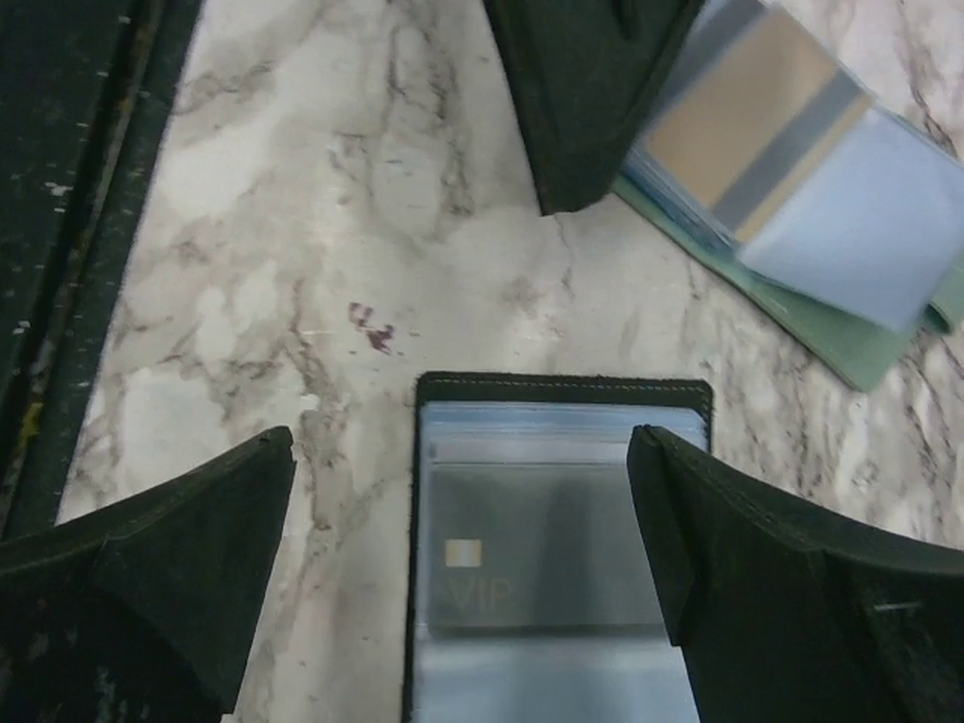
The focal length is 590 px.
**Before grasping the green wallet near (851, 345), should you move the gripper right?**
Yep

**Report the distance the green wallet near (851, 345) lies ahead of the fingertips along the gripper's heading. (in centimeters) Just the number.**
6.3

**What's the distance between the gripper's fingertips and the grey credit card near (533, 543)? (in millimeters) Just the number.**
58

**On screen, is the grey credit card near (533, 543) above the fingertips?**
Nope

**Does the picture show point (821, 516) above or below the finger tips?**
Below

